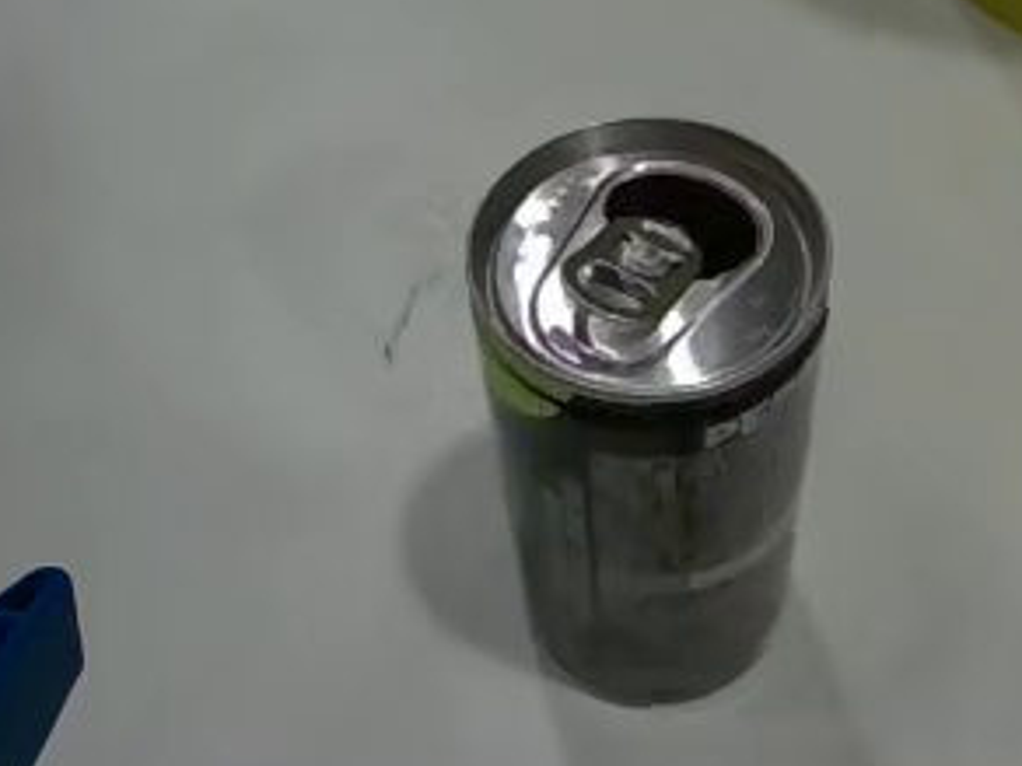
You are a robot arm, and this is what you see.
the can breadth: 4.6 cm
